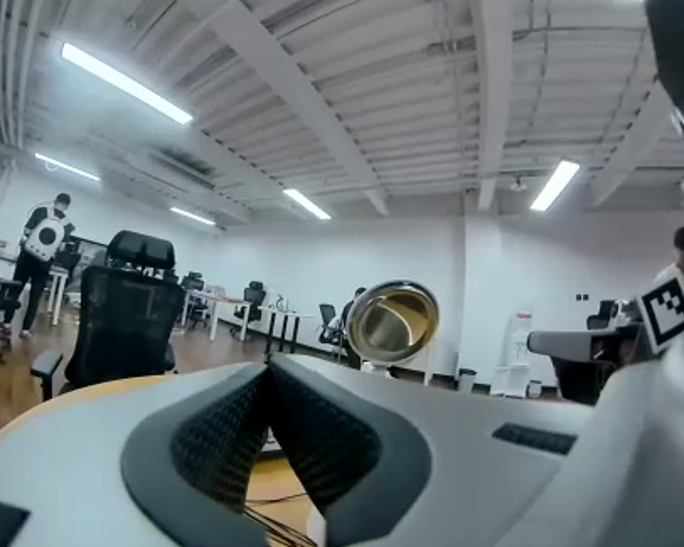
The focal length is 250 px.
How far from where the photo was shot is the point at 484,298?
3771 mm

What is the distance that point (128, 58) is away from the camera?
4.077ft

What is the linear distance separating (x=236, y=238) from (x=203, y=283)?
1276 mm

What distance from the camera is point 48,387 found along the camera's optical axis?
0.426 metres

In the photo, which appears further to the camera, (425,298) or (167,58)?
(167,58)

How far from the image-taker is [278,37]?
141.9 centimetres

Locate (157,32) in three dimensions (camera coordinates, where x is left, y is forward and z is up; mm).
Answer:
(1327, 1107, 1919)

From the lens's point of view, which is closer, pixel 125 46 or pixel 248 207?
pixel 125 46

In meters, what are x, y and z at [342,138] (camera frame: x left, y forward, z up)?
(-0.068, 2.630, 1.480)

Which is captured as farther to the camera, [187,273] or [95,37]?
[187,273]

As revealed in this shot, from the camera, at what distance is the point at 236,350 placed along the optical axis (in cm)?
350.3

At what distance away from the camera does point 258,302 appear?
4.828 metres

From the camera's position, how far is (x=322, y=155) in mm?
3185

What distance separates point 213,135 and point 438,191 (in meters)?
3.545

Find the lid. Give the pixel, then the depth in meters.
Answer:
(391,323), 0.368 meters

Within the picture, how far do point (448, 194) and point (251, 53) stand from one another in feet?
12.239

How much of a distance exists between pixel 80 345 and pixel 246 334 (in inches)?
165.52

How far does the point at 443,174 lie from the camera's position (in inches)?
138.83
